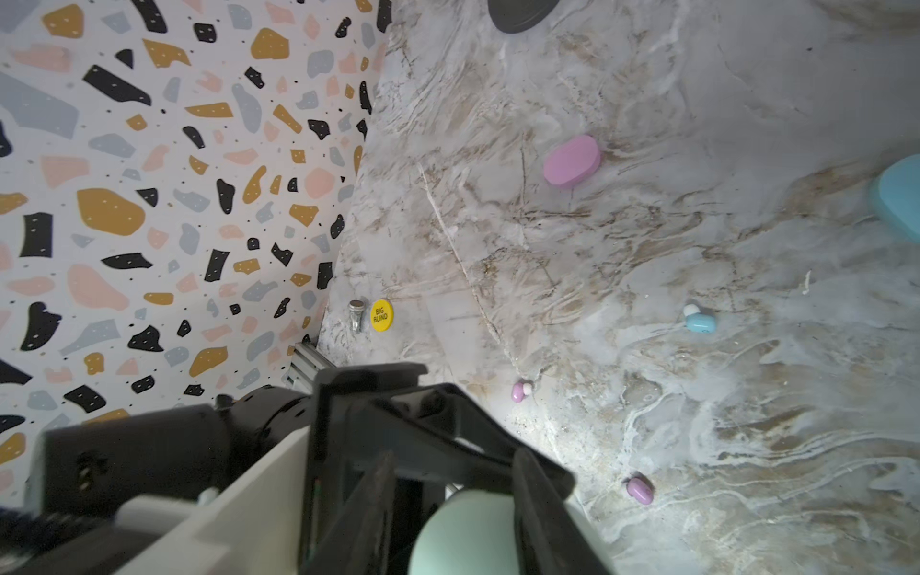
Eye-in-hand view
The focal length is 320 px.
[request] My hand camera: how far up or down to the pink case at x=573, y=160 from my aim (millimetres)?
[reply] Up by 45 mm.
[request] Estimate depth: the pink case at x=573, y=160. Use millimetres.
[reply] 350 mm.
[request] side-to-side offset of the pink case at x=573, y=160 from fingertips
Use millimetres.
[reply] Right by 127 mm.
